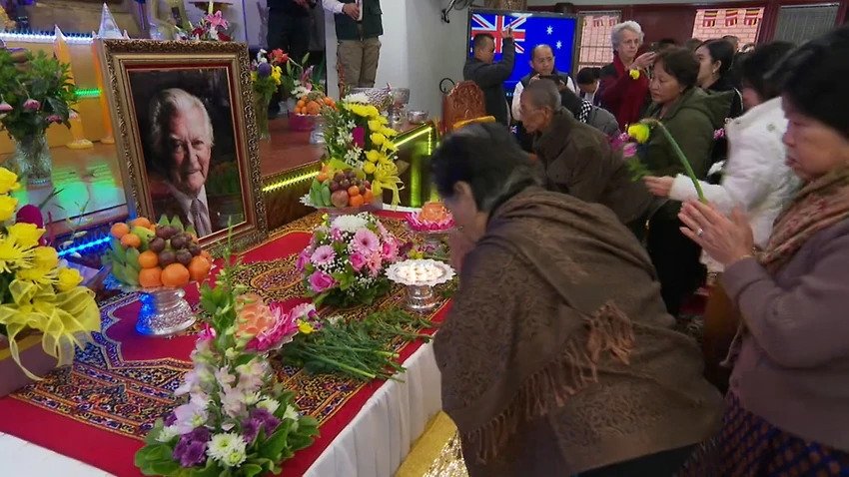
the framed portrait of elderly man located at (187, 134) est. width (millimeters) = 476
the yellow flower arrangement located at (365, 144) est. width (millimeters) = 269
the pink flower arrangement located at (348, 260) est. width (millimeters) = 310
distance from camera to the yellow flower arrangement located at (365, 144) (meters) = 2.804
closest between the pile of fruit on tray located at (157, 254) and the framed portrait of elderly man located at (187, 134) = pile of fruit on tray
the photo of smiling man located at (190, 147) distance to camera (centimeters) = 220.0
